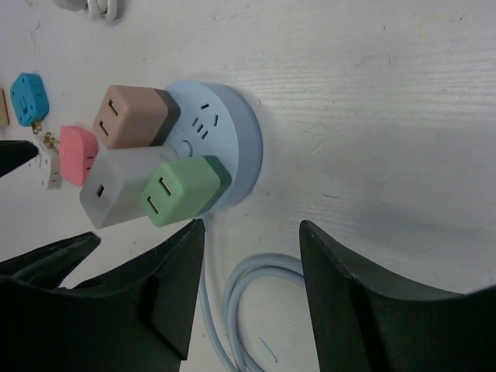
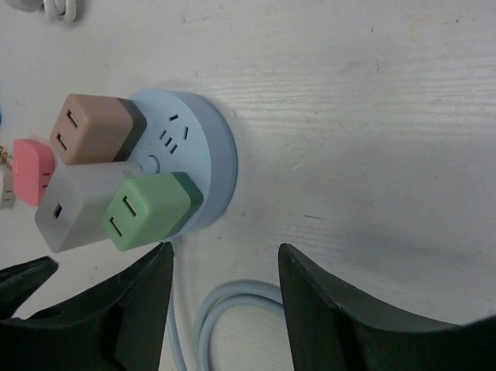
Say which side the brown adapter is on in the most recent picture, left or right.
Left.
